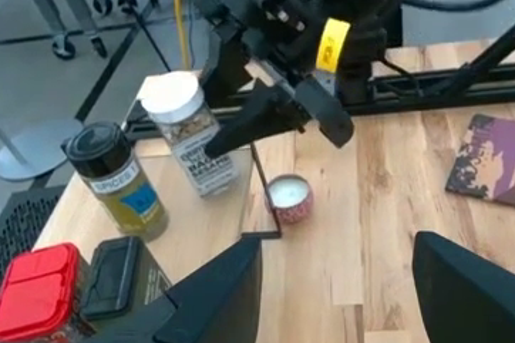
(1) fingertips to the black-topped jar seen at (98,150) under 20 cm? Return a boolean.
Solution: False
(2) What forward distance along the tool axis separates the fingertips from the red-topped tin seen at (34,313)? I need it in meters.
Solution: Around 0.133 m
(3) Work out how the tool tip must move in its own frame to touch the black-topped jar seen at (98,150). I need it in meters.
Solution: Left 0.161 m, down 0.042 m and forward 0.233 m
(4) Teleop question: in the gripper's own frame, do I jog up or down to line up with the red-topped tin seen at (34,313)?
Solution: Down
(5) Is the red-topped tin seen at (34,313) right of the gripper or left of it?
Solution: Left
